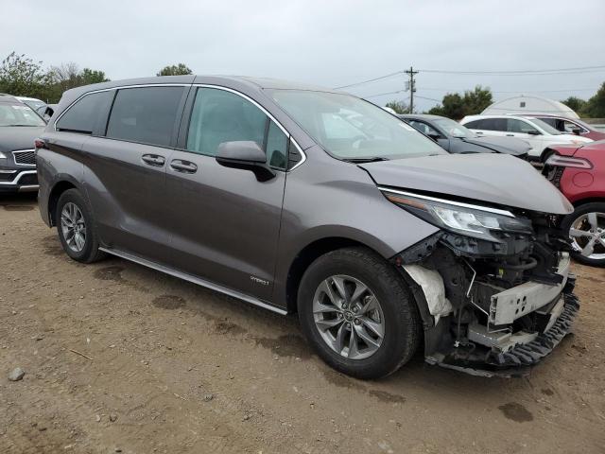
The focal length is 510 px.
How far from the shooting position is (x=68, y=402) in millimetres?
2771

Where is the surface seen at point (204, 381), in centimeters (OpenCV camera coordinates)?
(-58, 92, 303)

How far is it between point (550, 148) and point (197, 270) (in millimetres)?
4535

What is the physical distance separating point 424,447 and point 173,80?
3231 millimetres

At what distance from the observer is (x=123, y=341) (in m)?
3.48

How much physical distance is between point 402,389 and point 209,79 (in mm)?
2573

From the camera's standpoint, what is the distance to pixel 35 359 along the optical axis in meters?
3.21

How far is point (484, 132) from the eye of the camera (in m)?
14.7

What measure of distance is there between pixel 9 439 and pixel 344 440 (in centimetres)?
163

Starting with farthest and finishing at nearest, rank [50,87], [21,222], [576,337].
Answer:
[50,87], [21,222], [576,337]

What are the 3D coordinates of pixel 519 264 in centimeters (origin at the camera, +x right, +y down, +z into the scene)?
(121, 21, 285)

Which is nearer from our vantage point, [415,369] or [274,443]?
[274,443]

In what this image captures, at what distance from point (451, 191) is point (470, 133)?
28.0 feet

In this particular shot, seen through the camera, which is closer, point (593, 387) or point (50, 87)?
point (593, 387)

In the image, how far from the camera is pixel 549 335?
3.04 meters

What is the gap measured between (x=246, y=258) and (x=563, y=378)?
215 centimetres

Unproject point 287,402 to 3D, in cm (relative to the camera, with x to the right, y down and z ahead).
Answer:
(-8, 98, 286)

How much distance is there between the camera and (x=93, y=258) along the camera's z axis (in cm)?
484

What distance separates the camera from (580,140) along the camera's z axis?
531 inches

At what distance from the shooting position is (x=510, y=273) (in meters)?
2.76

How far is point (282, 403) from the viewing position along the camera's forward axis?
112 inches

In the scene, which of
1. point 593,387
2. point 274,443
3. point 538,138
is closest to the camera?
point 274,443
